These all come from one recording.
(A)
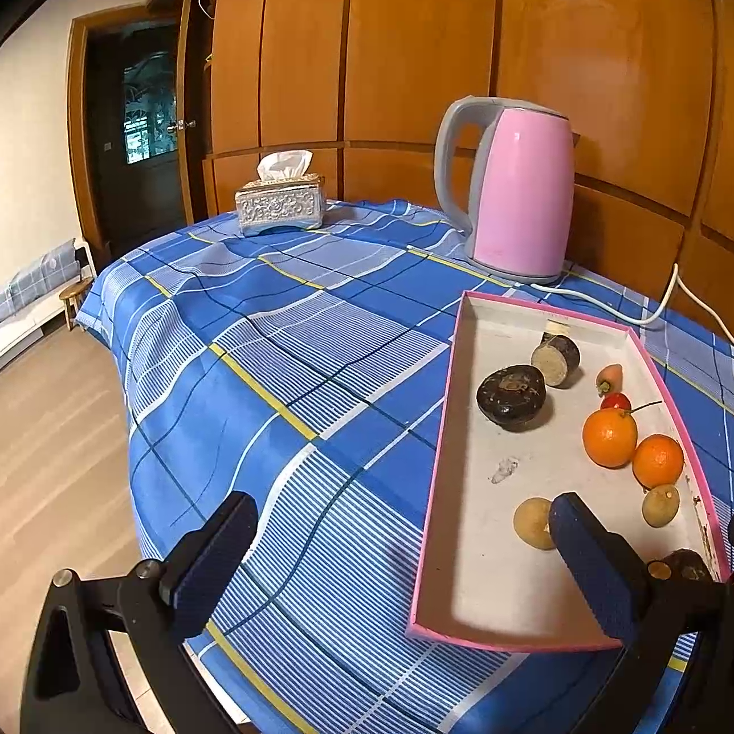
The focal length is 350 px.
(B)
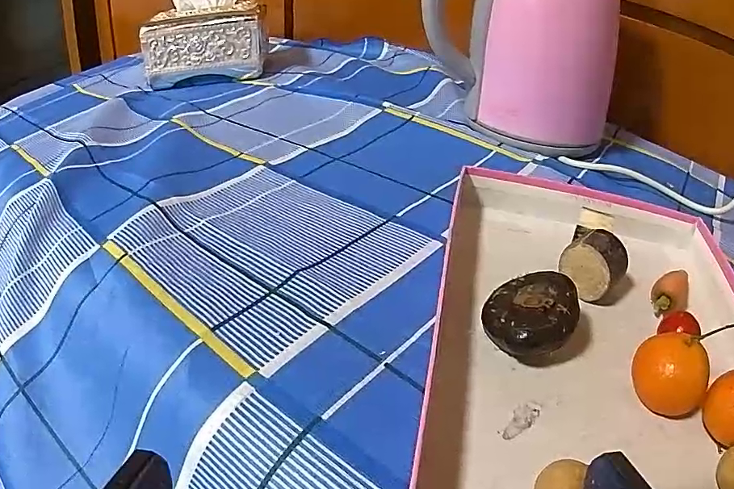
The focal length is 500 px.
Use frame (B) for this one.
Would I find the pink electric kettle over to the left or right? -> Right.
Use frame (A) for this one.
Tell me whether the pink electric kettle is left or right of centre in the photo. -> Right.
